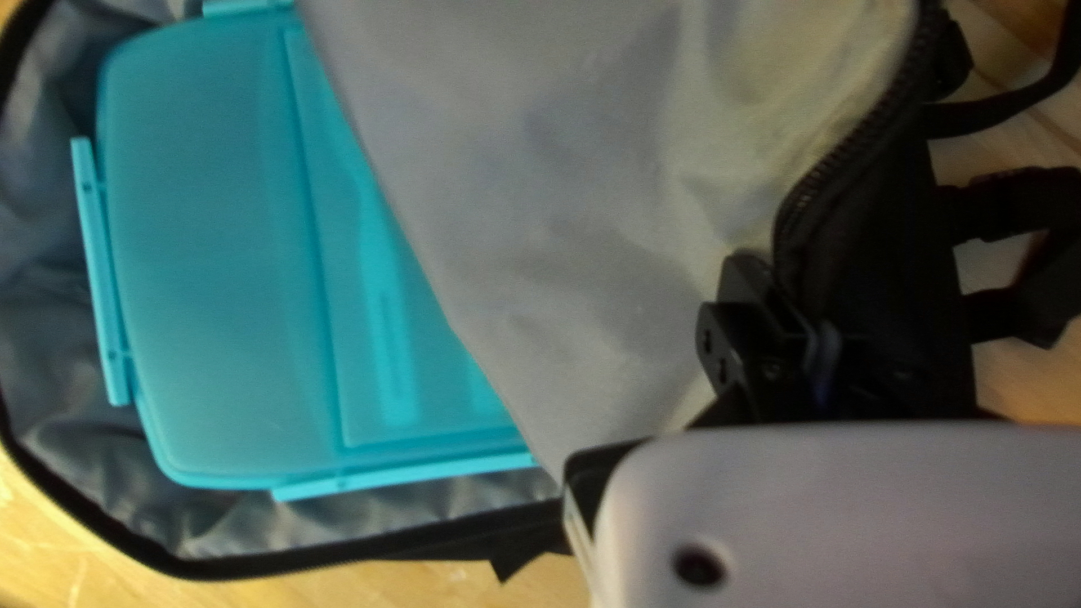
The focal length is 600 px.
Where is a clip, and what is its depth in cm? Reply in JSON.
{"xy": [102, 269], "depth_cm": 24.3}
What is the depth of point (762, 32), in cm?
15.9
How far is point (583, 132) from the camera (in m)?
0.184
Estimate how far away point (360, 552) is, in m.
0.256
